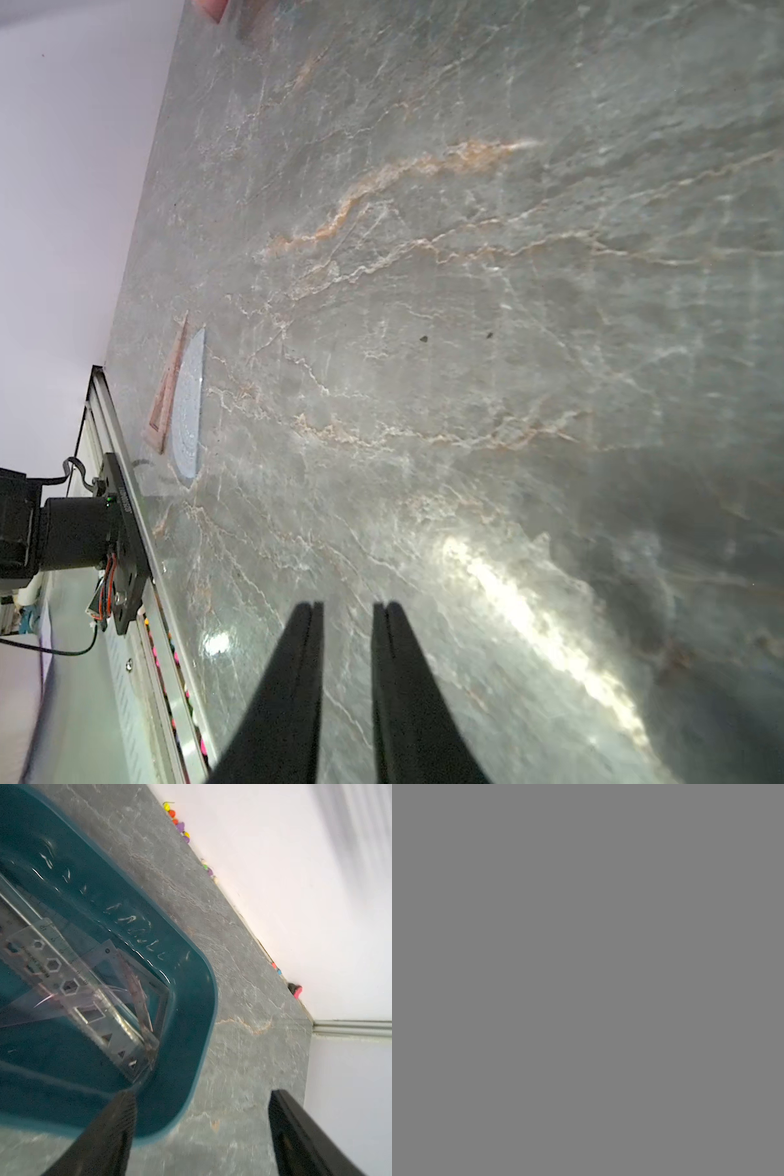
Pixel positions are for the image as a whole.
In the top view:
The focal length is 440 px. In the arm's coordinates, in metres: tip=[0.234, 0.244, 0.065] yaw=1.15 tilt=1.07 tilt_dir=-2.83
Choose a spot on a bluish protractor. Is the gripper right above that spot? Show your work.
Bluish protractor: at (188, 408)
Where the gripper would land: (492, 598)
Gap right in the picture: about -0.256 m
Gap up in the picture: about 0.092 m
Picture right, in the arm's axes = (cos(yaw), sin(yaw)) = (cos(1.15), sin(1.15)) = (0.408, 0.913)
Picture up, in the arm's axes = (-sin(yaw), cos(yaw)) = (-0.913, 0.408)
Move = gap right * picture right + gap up * picture up = -0.256 * (0.408, 0.913) + 0.092 * (-0.913, 0.408) = (-0.188, -0.196) m
New position = tip + move = (0.234, 0.244) + (-0.188, -0.196) = (0.046, 0.048) m
Length of the move = sqrt((-0.188)^2 + (-0.196)^2) = 0.272 m
Lined up (within 0.02 m)? 0.272 >= 0.02, so no
